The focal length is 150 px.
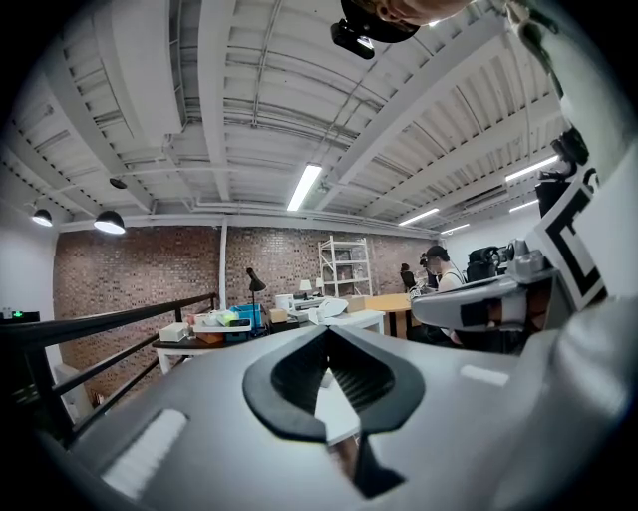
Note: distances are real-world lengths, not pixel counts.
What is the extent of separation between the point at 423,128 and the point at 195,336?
131.29 inches

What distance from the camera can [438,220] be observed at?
173.98 inches

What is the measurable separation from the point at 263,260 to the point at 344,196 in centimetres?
229.0

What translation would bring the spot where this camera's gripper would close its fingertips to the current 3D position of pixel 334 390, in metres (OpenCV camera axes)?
(0.032, 0.399, 0.276)

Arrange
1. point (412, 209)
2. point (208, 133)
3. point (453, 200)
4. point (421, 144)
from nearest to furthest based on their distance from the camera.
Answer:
point (208, 133) < point (421, 144) < point (453, 200) < point (412, 209)

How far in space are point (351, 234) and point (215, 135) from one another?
359.4 cm

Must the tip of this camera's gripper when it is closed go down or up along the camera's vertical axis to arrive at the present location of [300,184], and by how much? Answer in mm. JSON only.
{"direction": "up", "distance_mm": 951}

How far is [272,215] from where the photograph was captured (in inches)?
127.24

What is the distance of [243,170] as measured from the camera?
1.728 metres

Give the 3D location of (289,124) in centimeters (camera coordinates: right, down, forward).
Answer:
(-39.9, -156.7, 149.7)

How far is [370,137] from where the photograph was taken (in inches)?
61.51

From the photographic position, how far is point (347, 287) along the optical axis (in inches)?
140.29

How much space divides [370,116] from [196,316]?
2.760m

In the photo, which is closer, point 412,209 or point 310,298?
point 310,298

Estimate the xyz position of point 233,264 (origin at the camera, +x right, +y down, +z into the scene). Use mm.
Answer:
(-1758, 262, 2735)

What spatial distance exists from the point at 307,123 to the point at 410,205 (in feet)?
9.718

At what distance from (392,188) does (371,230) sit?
1.511m

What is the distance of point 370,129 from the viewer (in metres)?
1.534

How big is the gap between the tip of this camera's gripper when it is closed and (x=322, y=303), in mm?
1606

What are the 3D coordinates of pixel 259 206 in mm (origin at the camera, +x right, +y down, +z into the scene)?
(-1184, -870, 2668)

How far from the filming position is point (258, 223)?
3.081 metres

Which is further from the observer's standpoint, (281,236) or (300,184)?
(281,236)

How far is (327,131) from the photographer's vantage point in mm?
1635

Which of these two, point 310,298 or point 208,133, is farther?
point 310,298

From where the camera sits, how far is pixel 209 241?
261.9 cm

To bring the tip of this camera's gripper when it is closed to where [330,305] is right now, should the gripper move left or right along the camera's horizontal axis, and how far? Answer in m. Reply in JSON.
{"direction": "right", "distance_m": 0.080}

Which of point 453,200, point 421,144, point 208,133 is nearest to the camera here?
point 208,133
